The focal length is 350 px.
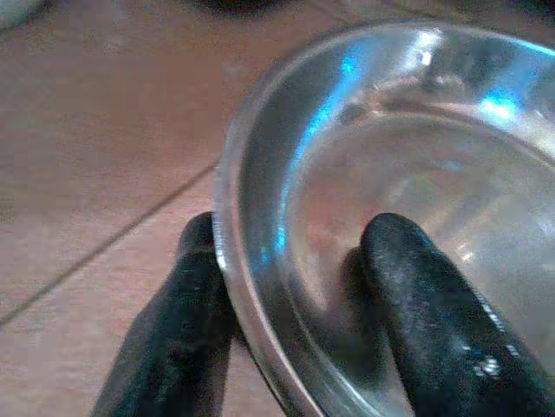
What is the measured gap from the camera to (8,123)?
4.85 inches

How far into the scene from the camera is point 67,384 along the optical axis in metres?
0.085

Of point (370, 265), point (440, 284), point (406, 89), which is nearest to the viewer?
point (440, 284)

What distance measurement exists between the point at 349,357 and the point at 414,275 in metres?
0.035

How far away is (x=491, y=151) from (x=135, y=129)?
0.143 meters

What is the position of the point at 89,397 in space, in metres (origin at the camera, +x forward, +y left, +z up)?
(0.084, 0.046, -0.046)

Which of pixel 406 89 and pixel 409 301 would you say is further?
pixel 406 89

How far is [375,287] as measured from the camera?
0.081 metres

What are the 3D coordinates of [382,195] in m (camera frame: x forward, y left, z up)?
(0.127, -0.038, 0.005)

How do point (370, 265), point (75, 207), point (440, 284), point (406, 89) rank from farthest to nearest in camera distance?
point (406, 89), point (75, 207), point (370, 265), point (440, 284)

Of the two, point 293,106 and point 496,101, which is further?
point 496,101

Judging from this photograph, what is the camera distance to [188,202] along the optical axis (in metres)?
0.111

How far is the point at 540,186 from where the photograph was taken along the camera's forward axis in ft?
0.450

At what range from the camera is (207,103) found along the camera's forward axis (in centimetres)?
13.5

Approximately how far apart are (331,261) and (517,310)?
0.059 metres

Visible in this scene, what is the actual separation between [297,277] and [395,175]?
60mm

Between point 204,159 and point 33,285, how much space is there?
6.2 cm

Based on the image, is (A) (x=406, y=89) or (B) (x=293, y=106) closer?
(B) (x=293, y=106)

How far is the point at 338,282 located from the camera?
10.4cm

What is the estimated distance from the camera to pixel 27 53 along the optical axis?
0.141m

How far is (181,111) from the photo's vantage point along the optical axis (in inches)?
5.26

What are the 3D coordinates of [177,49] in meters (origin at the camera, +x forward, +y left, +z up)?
(0.154, 0.045, 0.070)

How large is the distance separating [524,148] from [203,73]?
0.460ft
